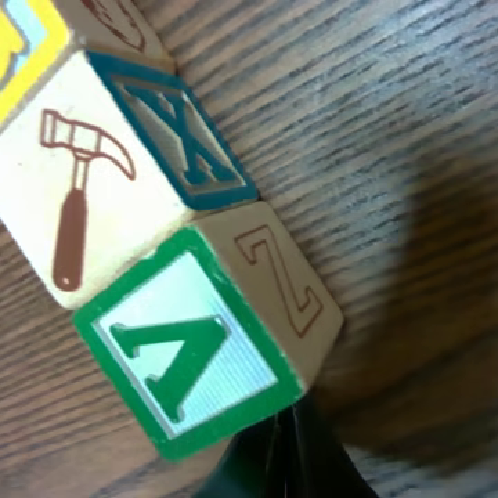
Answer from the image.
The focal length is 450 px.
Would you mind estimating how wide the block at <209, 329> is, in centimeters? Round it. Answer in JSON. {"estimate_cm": 4}
